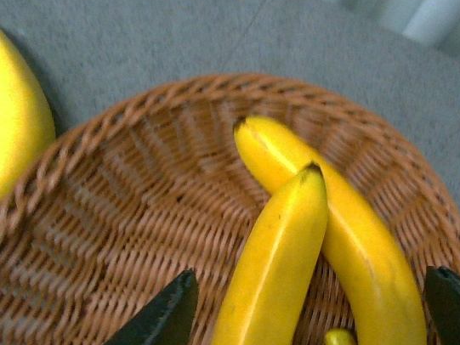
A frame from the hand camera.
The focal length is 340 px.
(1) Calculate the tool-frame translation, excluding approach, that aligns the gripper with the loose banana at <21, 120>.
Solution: left by 16.2cm and up by 1.0cm
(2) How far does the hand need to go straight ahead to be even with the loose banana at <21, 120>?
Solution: 12.6cm
